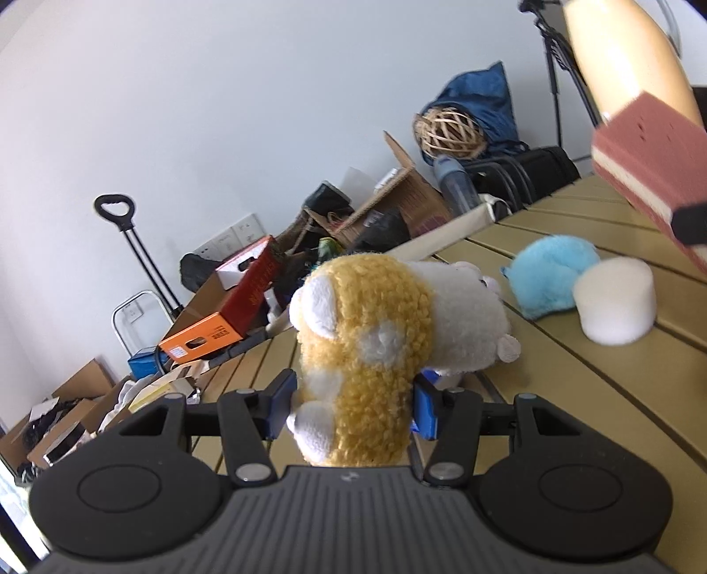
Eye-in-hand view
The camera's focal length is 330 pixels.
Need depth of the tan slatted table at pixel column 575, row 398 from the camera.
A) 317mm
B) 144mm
B) 144mm
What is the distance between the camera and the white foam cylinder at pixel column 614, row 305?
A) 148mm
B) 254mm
A) 148mm
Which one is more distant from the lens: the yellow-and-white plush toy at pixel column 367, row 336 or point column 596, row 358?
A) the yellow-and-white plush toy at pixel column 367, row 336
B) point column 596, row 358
B) point column 596, row 358
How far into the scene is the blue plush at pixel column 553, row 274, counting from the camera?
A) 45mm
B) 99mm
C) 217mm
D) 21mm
C) 217mm
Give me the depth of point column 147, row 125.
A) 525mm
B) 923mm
B) 923mm
